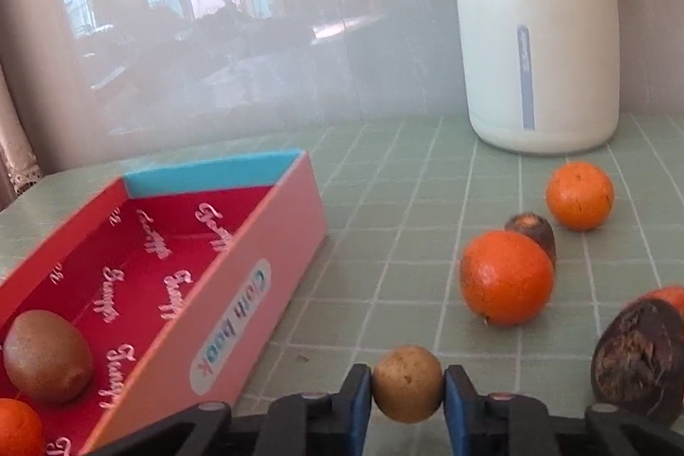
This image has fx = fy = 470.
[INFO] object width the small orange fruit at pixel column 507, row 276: 0.042 m
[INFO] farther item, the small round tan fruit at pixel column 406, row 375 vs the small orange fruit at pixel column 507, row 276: The small orange fruit
